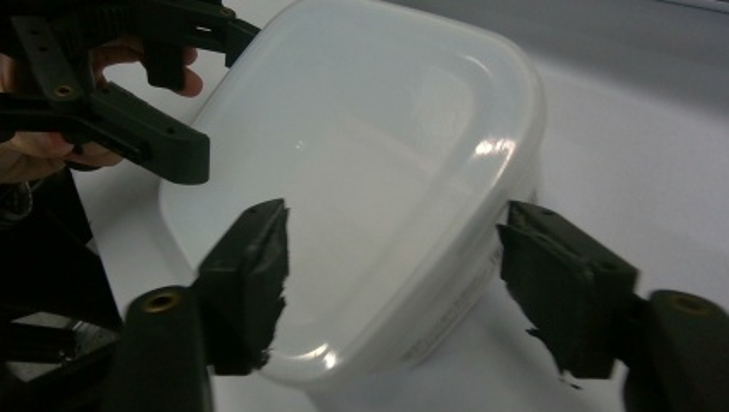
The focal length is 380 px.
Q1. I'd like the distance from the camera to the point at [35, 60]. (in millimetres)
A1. around 127 mm

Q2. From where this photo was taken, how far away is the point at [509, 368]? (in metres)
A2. around 0.129 m

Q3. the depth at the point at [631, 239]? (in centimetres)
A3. around 12.9 cm

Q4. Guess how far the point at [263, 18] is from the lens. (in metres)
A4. around 0.301 m

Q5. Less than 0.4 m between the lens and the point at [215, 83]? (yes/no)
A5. yes

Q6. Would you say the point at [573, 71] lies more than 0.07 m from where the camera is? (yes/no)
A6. yes

